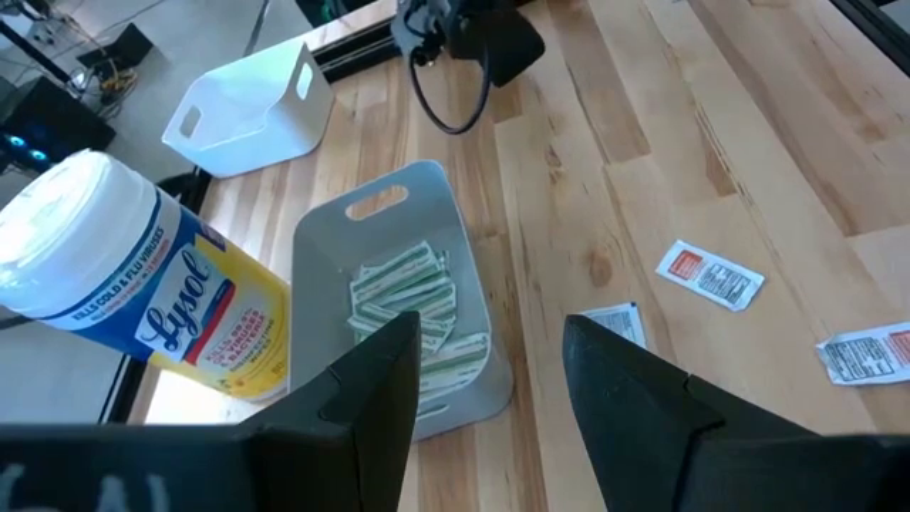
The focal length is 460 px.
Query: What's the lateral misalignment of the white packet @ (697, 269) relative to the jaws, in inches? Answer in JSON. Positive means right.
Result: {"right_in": 6.2}
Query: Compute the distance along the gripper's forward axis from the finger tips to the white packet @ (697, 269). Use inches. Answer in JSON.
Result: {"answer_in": 8.1}
